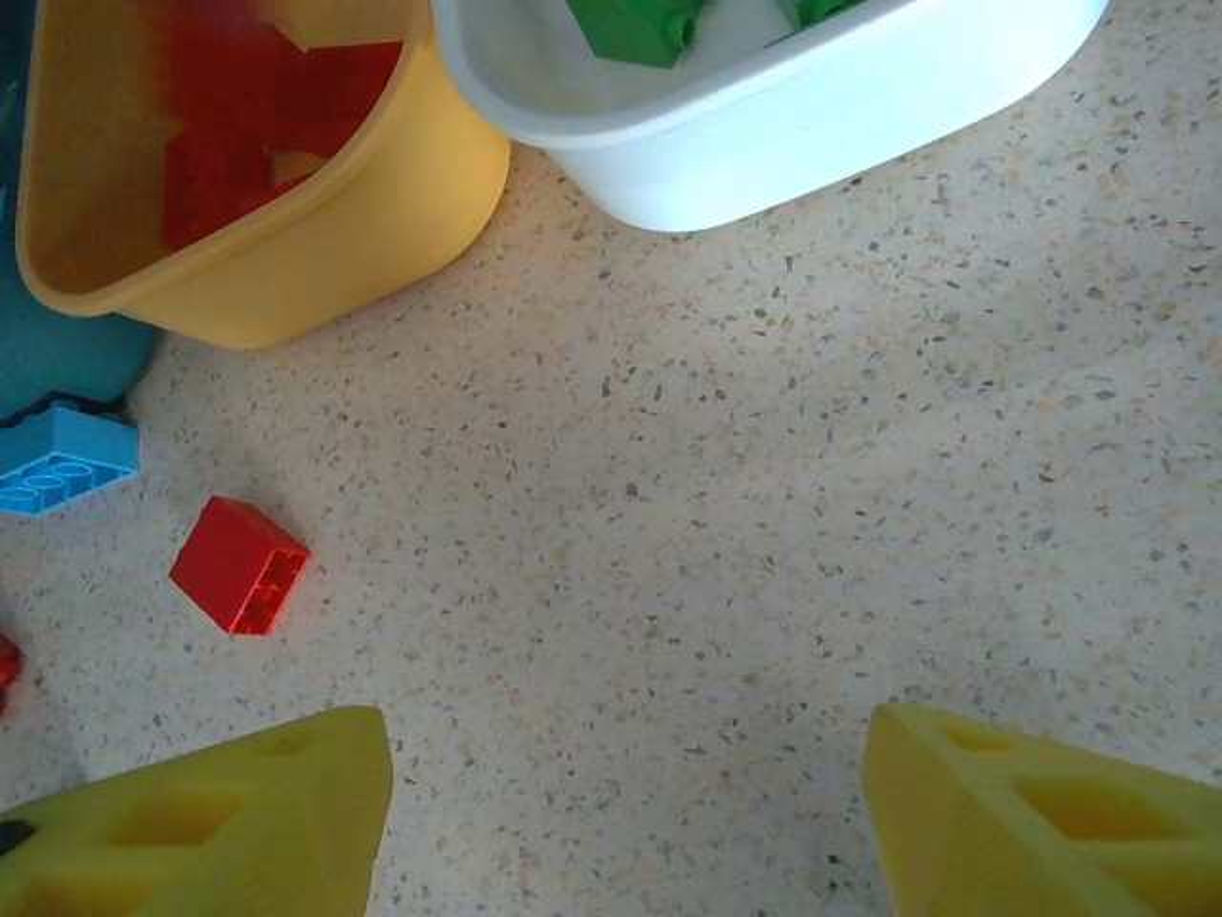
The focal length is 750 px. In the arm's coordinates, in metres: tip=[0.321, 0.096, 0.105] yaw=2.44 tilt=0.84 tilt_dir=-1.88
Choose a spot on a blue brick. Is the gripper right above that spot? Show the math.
Blue brick: pixel (67, 459)
Where the gripper would land: (781, 719)
Offset right in the picture ≈ -0.253 m
Offset up in the picture ≈ 0.091 m
Picture right, in the arm's axes = (cos(yaw), sin(yaw)) = (cos(2.44), sin(2.44)) = (-0.764, 0.645)
Picture up, in the arm's axes = (-sin(yaw), cos(yaw)) = (-0.645, -0.764)
Move = offset right · picture right + offset up · picture up = -0.253 · (-0.764, 0.645) + 0.091 · (-0.645, -0.764) = (0.135, -0.233) m
New position = tip + move = (0.321, 0.096) + (0.135, -0.233) = (0.456, -0.137) m
Distance to move = √(0.135² + (-0.233)²) = 0.269 m
Lined up (within 0.02 m)? 0.269 ≥ 0.02, so no
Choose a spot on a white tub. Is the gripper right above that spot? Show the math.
White tub: pixel (764, 117)
Where the gripper would land: (781, 719)
Offset right in the picture ≈ 0.017 m (as if seen from straight overhead; perspective puts the point's pixel left of the landing spot)
Offset up in the picture ≈ 0.121 m
Picture right, in the arm's axes = (cos(yaw), sin(yaw)) = (cos(2.44), sin(2.44)) = (-0.764, 0.645)
Picture up, in the arm's axes = (-sin(yaw), cos(yaw)) = (-0.645, -0.764)
Move = offset right · picture right + offset up · picture up = 0.017 · (-0.764, 0.645) + 0.121 · (-0.645, -0.764) = (-0.091, -0.081) m
New position = tip + move = (0.321, 0.096) + (-0.091, -0.081) = (0.230, 0.015) m
Distance to move = √((-0.091)² + (-0.081)²) = 0.122 m
Lined up (within 0.02 m)? 0.122 ≥ 0.02, so no
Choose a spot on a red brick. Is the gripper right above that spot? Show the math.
Red brick: pixel (239, 566)
Where the gripper would land: (781, 719)
Offset right in the picture ≈ -0.165 m
Offset up in the picture ≈ 0.046 m
Picture right, in the arm's axes = (cos(yaw), sin(yaw)) = (cos(2.44), sin(2.44)) = (-0.764, 0.645)
Picture up, in the arm's axes = (-sin(yaw), cos(yaw)) = (-0.645, -0.764)
Move = offset right · picture right + offset up · picture up = -0.165 · (-0.764, 0.645) + 0.046 · (-0.645, -0.764) = (0.096, -0.142) m
New position = tip + move = (0.321, 0.096) + (0.096, -0.142) = (0.417, -0.046) m
Distance to move = √(0.096² + (-0.142)²) = 0.171 m
Lined up (within 0.02 m)? 0.171 ≥ 0.02, so no
